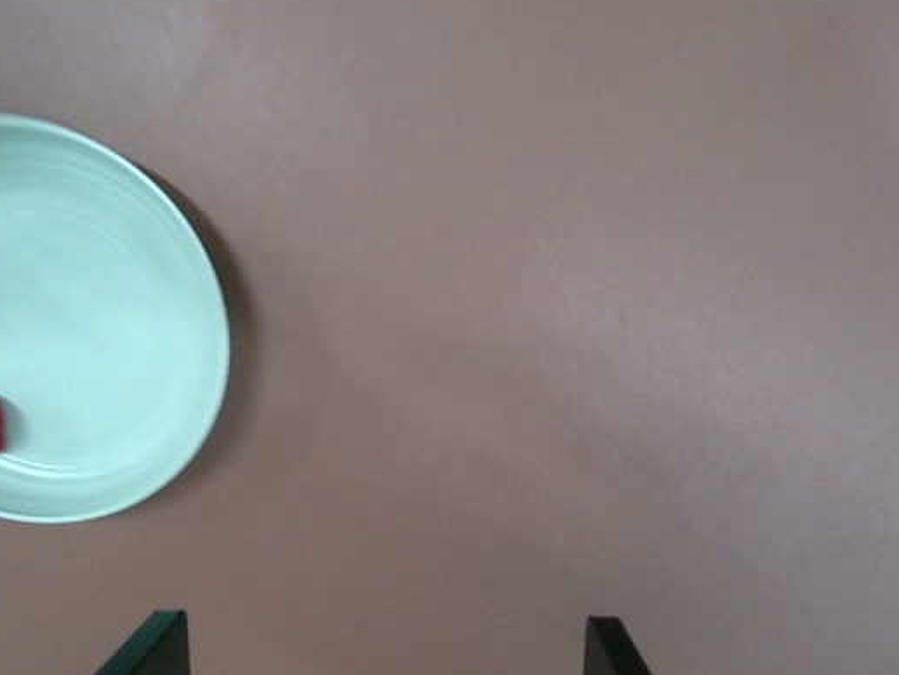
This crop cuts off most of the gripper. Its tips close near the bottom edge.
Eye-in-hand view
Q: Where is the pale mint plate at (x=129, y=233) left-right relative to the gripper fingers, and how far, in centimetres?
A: Approximately 14.0 cm left.
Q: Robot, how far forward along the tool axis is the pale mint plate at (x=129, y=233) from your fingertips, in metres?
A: Still 0.183 m.
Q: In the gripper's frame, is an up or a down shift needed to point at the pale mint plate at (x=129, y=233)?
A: It's up.
